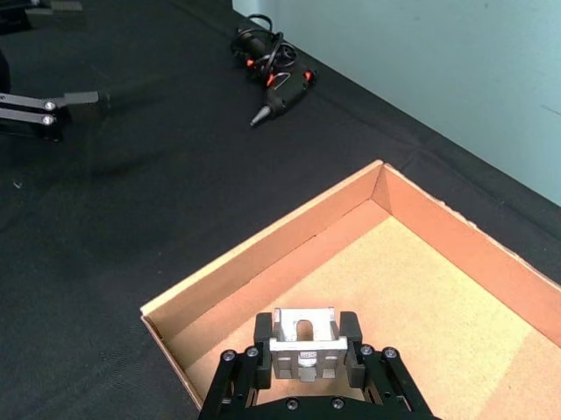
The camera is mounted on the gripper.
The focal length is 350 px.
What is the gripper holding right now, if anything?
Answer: A silver metal bracket-like part.
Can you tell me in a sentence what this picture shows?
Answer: A black robot gripper holds a silver metal part over an open cardboard box on a black cloth-covered surface.
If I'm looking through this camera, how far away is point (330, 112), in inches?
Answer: 14.8 inches
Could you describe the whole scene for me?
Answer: A black gripper at the bottom of the view holds a silver metal part over an open, otherwise empty-looking cardboard box. The box sits on a surface covered in black cloth, with a black and orange-red corded tool with a pointed tip lying near a pale blue-green wall. Part of another black and silver mechanism shows at the left edge.
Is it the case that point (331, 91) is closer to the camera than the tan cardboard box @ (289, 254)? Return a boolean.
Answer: False
